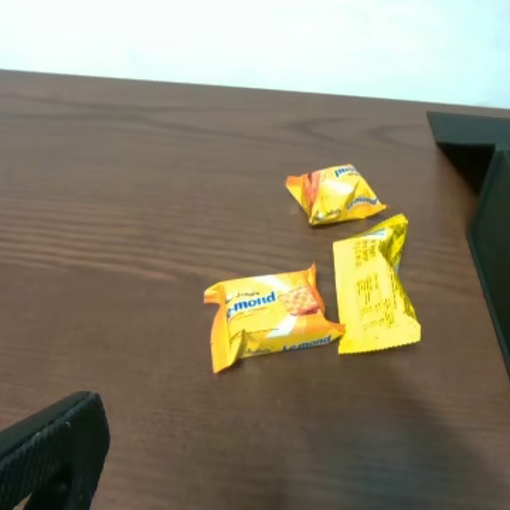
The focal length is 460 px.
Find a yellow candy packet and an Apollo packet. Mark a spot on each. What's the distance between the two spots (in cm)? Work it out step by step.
Yellow candy packet: pixel (378, 320), depth ≈ 27.9 cm
Apollo packet: pixel (269, 319), depth ≈ 27.4 cm
Difference in the image plane ≈ 6.6 cm
Depth difference = 27.9 − 27.4 = 0.5 cm
Distance = √(difference in the image plane² + depth difference²) = √(6.6² + 0.5²) = 6.6 cm
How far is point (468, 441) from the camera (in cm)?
25.0
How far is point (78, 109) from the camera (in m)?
0.520
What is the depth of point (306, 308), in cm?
28.2
